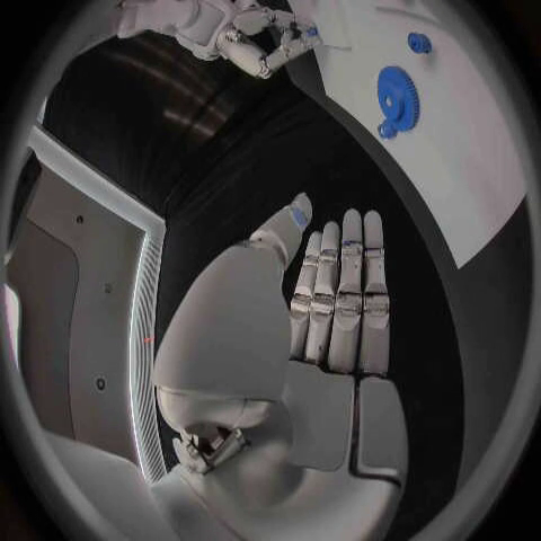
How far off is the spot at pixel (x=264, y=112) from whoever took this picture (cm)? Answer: Roughly 96.9 centimetres.
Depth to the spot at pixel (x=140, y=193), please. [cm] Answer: Roughly 113.1 centimetres.
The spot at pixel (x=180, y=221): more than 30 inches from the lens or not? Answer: Yes.
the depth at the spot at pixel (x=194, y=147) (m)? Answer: Roughly 1.066 metres.
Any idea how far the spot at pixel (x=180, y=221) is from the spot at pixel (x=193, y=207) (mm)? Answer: Roughly 209 millimetres.
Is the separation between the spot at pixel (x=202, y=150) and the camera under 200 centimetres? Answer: Yes.
